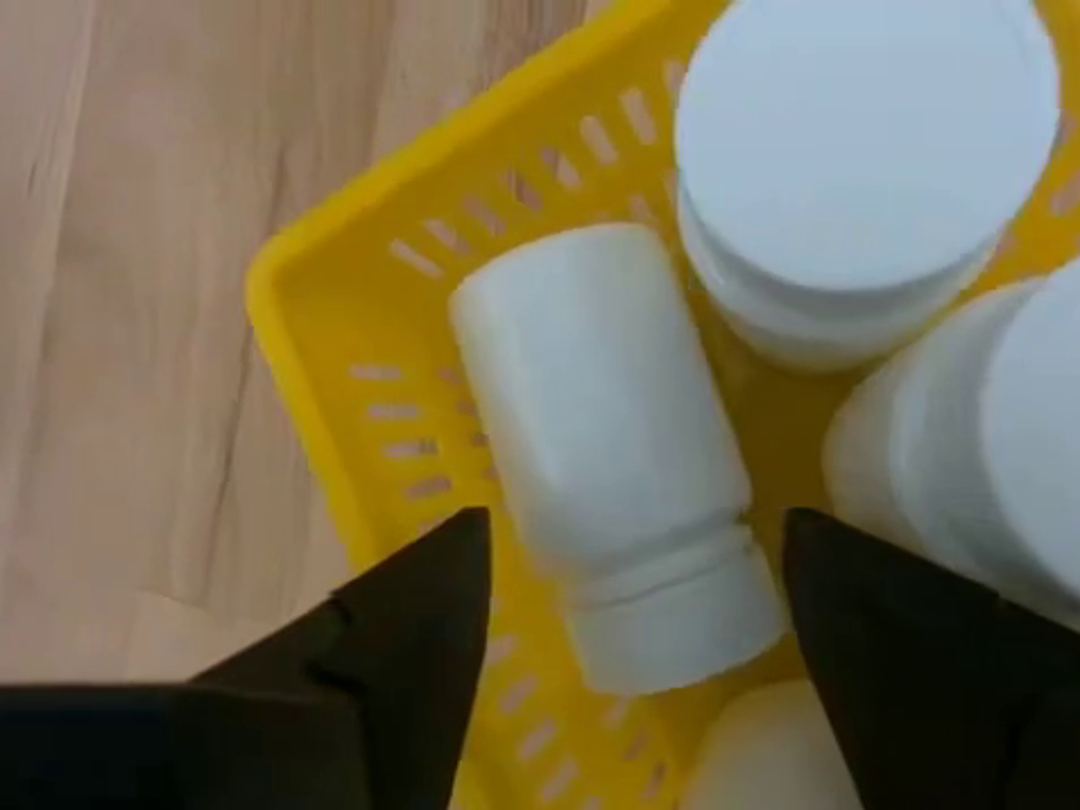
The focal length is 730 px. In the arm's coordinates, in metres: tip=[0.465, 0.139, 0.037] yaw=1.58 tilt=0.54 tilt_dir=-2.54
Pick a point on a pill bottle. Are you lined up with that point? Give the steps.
Pill bottle: pixel (619, 462)
Spot straight below the gripper: (636, 537)
Error right in the picture: about -0.001 m
Error up in the picture: about 0.011 m
Picture right, in the arm's axes = (cos(yaw), sin(yaw)) = (cos(1.58), sin(1.58)) = (-0.009, 1.000)
Picture up, in the arm's axes = (-sin(yaw), cos(yaw)) = (-1.000, -0.009)
Move = error right * picture right + error up * picture up = -0.001 * (-0.009, 1.000) + 0.011 * (-1.000, -0.009) = (-0.011, -0.001) m
New position = tip + move = (0.465, 0.139) + (-0.011, -0.001) = (0.454, 0.138) m
Distance to move = sqrt((-0.011)^2 + (-0.001)^2) = 0.011 m
Lined up (within 0.02 m)? 0.011 < 0.02, so yes
